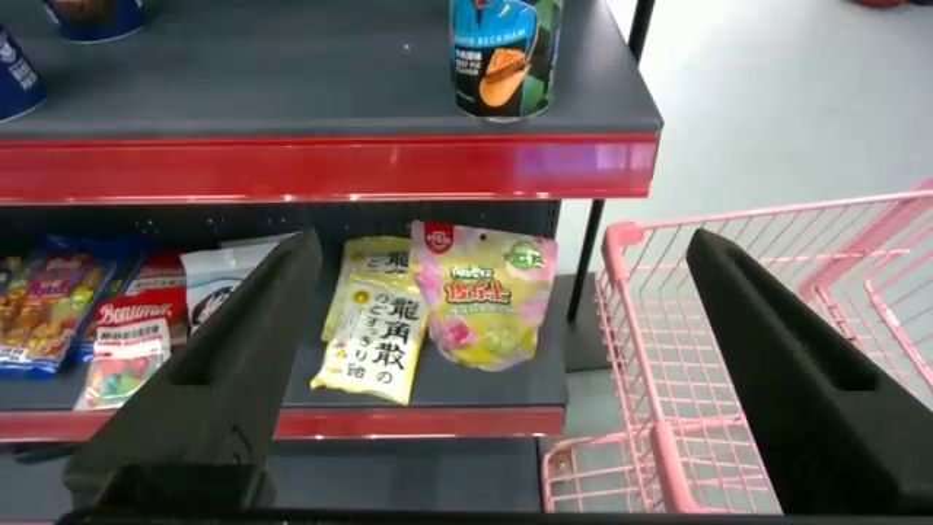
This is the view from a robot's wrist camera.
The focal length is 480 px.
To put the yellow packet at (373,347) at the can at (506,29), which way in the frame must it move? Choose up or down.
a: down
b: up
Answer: b
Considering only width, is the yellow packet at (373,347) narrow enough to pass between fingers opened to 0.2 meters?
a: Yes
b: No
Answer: a
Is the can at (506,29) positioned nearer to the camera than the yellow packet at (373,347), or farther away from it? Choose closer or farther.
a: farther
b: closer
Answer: b
